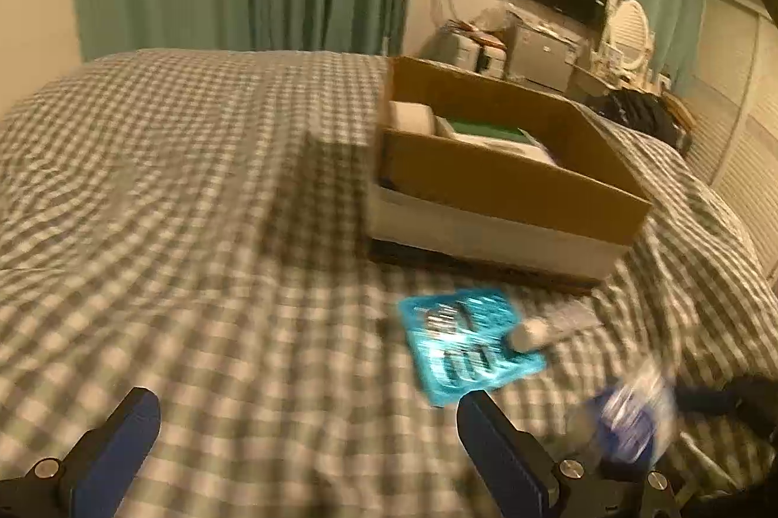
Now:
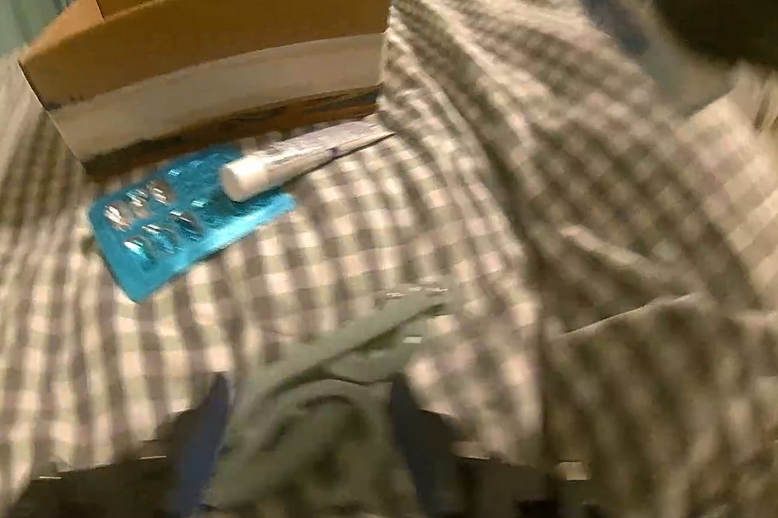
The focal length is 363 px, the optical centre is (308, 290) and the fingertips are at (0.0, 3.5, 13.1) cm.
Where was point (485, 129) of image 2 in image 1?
[655, 340]
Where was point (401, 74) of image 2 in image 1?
[613, 271]
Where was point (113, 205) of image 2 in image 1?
[424, 311]
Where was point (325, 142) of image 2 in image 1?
[572, 322]
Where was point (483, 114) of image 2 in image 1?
[656, 327]
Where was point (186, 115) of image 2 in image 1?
[485, 252]
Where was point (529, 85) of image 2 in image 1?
[690, 313]
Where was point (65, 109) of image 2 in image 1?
[397, 193]
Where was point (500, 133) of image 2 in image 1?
[664, 349]
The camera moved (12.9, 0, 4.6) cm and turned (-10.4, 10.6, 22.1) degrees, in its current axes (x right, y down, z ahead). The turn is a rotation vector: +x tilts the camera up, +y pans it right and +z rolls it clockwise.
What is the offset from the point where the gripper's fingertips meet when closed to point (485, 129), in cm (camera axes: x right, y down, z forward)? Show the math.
Match in image 1: (655, 340)
Lens distortion: too large to triangulate
Depth by eye ~ 19.1 cm
Right of the camera ~ 11.1 cm
Down from the camera ~ -10.1 cm
From the fingertips = (right, down, depth) - fingertips = (11.1, -10.1, 19.1) - (0.0, 3.5, 13.1) = (11.1, -13.6, 6.0) cm
Between the fingers? no
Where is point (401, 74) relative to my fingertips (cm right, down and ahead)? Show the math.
Match in image 1: (613, 271)
Lens distortion: too large to triangulate
Depth by eye ~ 23.3 cm
Right of the camera ~ 7.1 cm
Down from the camera ~ -16.3 cm
From the fingertips = (right, down, depth) - fingertips = (7.1, -16.3, 23.3) - (0.0, 3.5, 13.1) = (7.1, -19.8, 10.2) cm
Between the fingers? no
